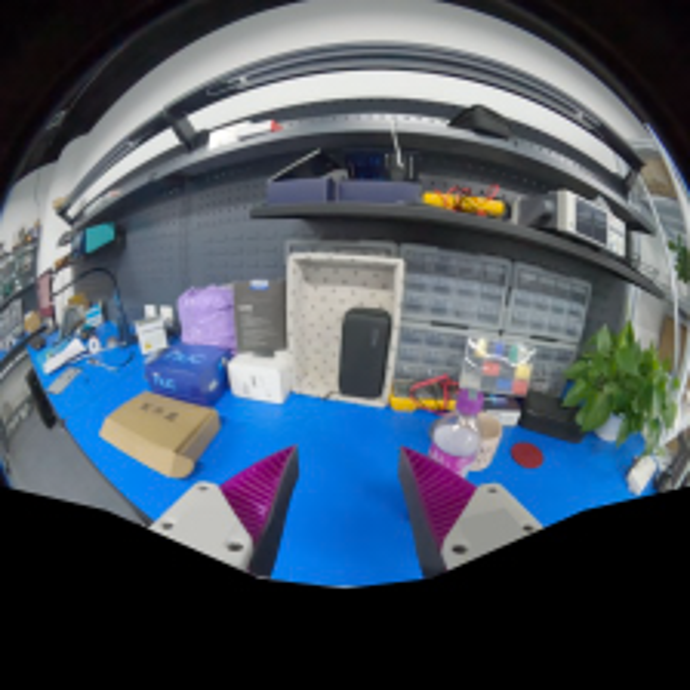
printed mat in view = No.
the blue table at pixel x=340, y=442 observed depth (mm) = 527
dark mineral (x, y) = No dark mineral visible.
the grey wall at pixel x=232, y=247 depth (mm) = 855
